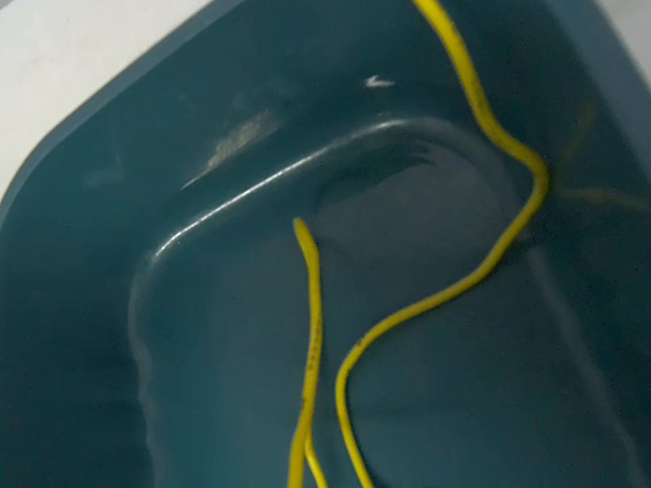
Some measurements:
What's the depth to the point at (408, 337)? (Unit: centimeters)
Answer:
approx. 15.7 cm
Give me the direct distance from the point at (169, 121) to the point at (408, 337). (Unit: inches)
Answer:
approx. 3.6 in
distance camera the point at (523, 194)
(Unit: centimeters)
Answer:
approx. 15.3 cm
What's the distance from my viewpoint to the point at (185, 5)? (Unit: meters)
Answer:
approx. 0.217 m
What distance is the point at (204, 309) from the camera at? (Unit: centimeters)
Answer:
approx. 17.6 cm
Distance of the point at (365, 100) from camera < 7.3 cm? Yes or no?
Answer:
no
